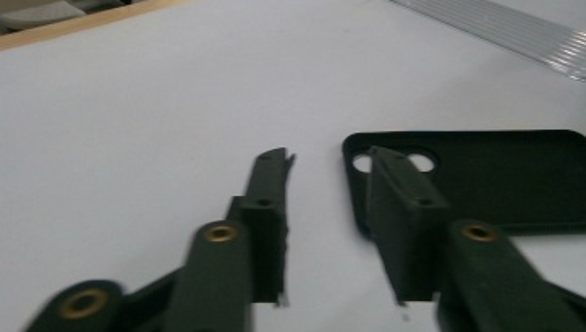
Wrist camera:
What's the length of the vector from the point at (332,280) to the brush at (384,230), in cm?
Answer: This photo doesn't show any brush.
Is the camera more than 40 centimetres away from the point at (577,243)?
Answer: No
